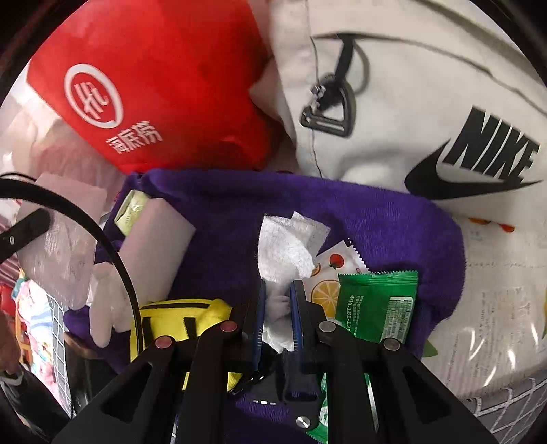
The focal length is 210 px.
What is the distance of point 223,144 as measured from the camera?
0.153 meters

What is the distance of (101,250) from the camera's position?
186 millimetres

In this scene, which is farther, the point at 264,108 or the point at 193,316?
the point at 264,108

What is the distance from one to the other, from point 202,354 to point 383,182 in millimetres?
141

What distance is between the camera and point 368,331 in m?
0.105

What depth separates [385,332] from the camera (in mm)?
96

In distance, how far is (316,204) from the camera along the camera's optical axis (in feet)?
0.515

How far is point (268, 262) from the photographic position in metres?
0.128

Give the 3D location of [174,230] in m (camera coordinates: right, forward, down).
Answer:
(-0.089, 0.167, -0.002)

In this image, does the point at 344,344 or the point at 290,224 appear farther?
the point at 290,224

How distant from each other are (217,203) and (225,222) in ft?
0.074

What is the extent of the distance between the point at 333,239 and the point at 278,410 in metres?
0.138

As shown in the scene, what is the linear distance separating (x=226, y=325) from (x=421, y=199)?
0.138 m

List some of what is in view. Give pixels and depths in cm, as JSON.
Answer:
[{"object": "crumpled white tissue", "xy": [287, 246], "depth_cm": 12.9}, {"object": "yellow pouch", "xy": [178, 318], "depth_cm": 13.0}, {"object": "green sachet", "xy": [375, 303], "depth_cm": 11.0}, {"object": "orange-print sachet", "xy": [329, 277], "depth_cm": 14.4}, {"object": "white Nike bag", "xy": [427, 120], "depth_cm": 8.2}]

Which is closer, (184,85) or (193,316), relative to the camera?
(184,85)

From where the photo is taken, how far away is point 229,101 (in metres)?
0.130

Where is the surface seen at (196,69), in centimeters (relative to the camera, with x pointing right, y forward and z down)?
(-5.0, 9.3, -10.0)

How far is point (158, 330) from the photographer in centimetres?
13.0
